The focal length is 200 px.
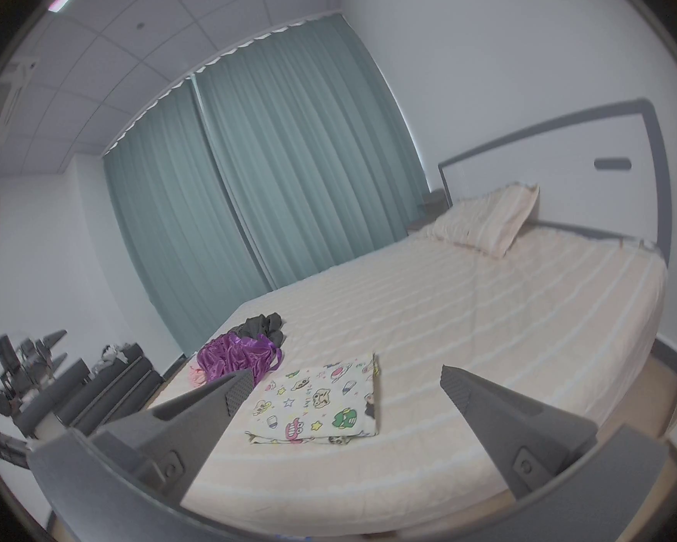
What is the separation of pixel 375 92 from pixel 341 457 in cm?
232.3

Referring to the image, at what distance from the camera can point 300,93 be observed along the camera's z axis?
4.669 ft

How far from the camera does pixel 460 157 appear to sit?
108.9 cm

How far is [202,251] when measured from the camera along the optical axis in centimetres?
175.6

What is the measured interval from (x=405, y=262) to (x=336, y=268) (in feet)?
2.064

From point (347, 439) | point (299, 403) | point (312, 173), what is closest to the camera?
point (347, 439)

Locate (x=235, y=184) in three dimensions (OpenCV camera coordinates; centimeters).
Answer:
(-93.3, -78.9, 161.1)

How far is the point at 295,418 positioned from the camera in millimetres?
347

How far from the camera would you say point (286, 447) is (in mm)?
311

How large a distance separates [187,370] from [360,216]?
66.28 inches

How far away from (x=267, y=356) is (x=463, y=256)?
0.888 m

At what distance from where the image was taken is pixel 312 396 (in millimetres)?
391

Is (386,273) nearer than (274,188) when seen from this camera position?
Yes

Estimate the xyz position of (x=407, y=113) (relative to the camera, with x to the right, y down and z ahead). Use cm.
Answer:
(60.4, -139.5, 142.5)

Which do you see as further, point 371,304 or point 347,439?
point 371,304

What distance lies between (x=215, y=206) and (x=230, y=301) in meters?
0.954

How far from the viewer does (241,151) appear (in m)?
1.538

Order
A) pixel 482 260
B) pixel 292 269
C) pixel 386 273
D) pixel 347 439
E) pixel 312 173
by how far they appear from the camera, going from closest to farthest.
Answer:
pixel 347 439, pixel 482 260, pixel 386 273, pixel 312 173, pixel 292 269

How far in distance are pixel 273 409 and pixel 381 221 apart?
1682 mm

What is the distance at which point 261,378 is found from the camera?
0.553 m

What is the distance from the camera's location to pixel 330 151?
158.9 cm

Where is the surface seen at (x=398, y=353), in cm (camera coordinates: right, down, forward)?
(14.8, 20.3, 45.7)

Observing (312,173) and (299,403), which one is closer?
(299,403)
